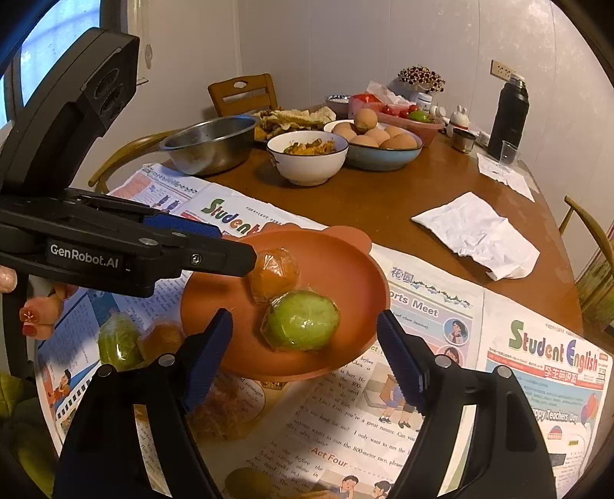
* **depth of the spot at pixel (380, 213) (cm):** 28
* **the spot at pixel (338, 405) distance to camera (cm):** 13
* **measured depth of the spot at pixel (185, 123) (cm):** 96
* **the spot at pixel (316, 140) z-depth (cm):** 35
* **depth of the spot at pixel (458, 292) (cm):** 19
